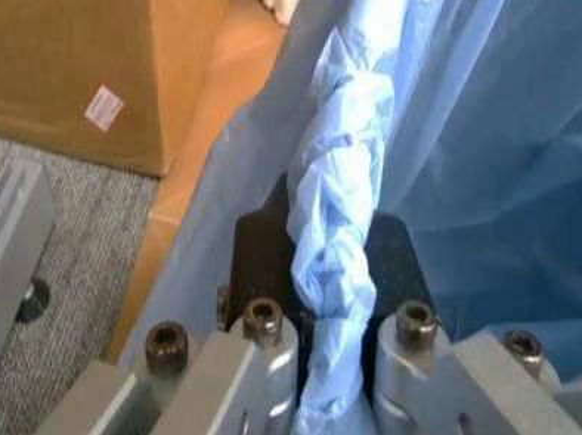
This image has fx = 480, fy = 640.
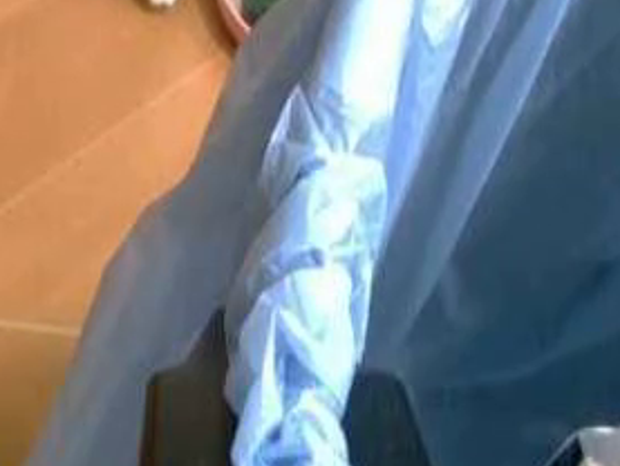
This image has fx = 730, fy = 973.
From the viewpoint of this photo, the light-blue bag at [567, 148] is 21.3 centimetres away.
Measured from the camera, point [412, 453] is 11.2 centimetres away.
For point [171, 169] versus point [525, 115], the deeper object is point [171, 169].
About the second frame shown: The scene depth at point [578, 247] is 22.7 centimetres.
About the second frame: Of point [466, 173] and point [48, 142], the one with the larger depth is point [48, 142].
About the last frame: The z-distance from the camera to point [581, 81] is 20.4 centimetres.
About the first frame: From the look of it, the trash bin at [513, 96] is 20.3 centimetres from the camera.
